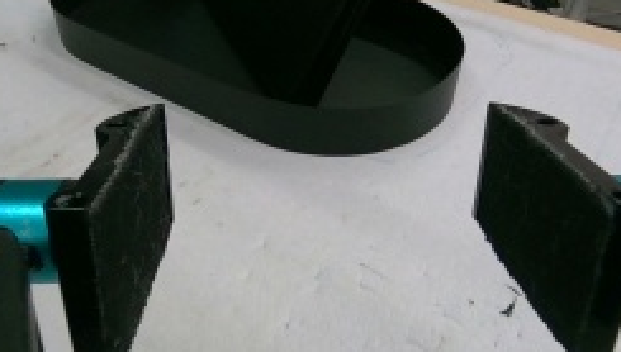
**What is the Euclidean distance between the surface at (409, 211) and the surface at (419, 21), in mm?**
162 millimetres

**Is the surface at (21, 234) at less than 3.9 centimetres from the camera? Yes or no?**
no

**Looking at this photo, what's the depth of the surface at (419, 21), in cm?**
36.6 centimetres

